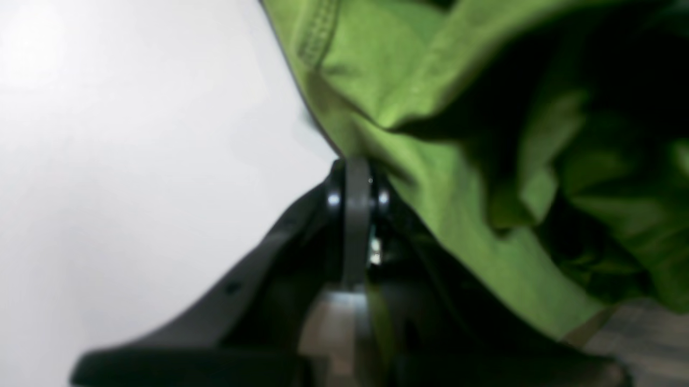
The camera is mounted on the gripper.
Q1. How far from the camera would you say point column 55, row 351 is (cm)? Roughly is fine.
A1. It's about 9 cm away.

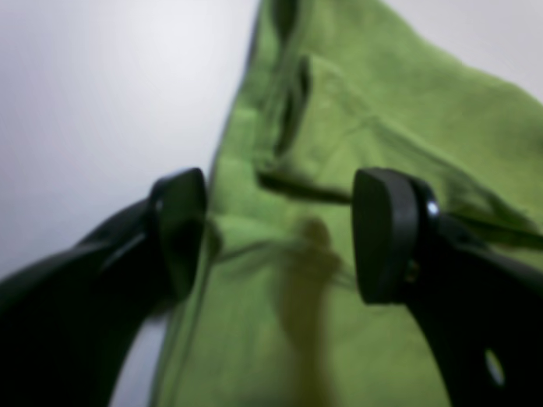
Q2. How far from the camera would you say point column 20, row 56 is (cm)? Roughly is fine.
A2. It's about 10 cm away.

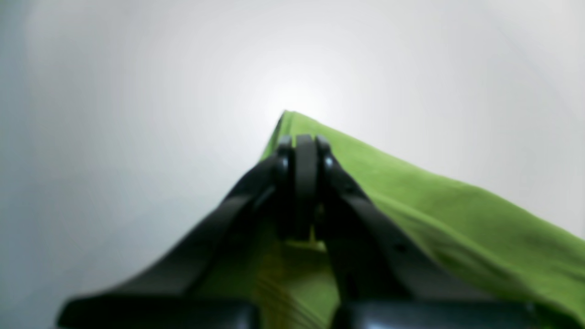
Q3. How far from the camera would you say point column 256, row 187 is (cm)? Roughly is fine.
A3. It's about 9 cm away.

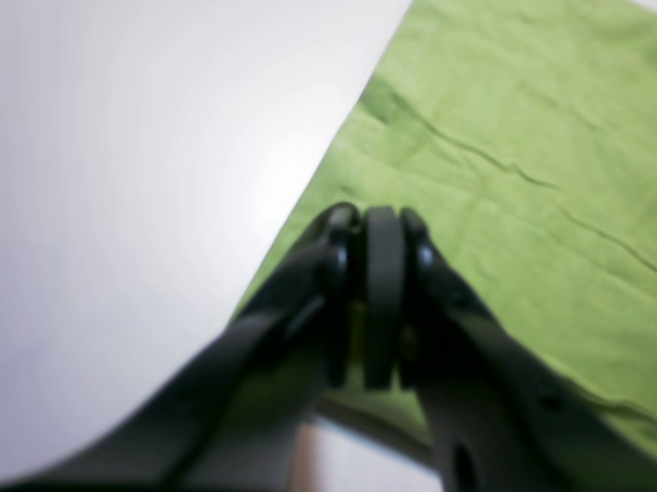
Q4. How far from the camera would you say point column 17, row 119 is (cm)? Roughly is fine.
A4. It's about 17 cm away.

